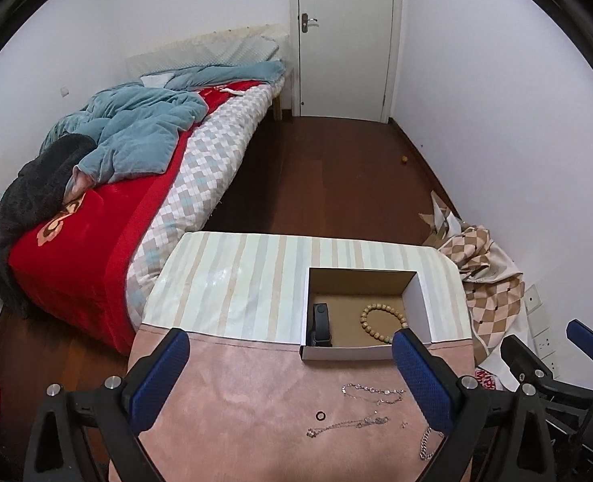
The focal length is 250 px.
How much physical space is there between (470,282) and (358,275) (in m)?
0.63

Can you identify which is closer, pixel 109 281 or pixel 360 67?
pixel 109 281

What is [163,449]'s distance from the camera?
0.719ft

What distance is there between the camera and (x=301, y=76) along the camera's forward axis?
187.0 cm

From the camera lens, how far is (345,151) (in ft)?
5.49

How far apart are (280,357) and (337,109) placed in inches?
91.38

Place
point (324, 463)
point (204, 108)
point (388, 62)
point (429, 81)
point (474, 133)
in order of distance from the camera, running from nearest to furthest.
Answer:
point (324, 463), point (204, 108), point (474, 133), point (429, 81), point (388, 62)

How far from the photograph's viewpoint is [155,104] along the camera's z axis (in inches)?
30.63

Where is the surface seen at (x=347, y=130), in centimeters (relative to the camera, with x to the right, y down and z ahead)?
(43.8, -94.9, 194.5)

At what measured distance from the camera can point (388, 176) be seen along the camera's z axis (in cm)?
147.5

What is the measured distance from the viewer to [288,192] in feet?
4.34

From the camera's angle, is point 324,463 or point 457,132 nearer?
point 324,463

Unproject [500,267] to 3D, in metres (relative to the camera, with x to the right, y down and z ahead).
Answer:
(0.730, 0.078, 0.656)

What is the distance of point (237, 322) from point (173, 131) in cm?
63.9

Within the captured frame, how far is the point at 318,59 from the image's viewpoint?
1.73 metres

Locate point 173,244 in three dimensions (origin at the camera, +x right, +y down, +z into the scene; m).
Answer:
(-0.262, 0.003, 0.484)

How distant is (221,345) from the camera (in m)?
0.34

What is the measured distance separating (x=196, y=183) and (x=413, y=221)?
106.5cm

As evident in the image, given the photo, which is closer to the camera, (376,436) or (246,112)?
(376,436)

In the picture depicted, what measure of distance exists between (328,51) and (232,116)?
4.790 feet

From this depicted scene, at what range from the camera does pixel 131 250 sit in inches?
16.04

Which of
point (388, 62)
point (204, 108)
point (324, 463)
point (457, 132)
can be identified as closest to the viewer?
point (324, 463)

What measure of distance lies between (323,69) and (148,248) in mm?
2137
